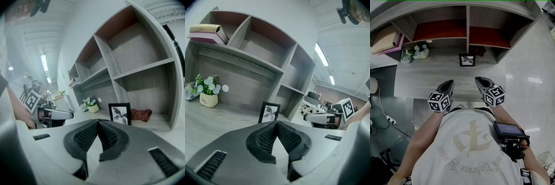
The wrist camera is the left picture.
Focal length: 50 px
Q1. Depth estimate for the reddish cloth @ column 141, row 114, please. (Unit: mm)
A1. About 232 mm from the camera.

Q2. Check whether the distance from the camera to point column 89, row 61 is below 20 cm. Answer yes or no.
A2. no

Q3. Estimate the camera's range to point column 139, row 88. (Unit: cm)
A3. Close to 25.2 cm.

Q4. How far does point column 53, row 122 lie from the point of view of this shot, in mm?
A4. Approximately 163 mm.

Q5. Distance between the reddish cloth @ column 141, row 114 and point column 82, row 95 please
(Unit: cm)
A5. roughly 72.3 cm

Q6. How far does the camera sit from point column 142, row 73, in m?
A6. Approximately 0.214 m.

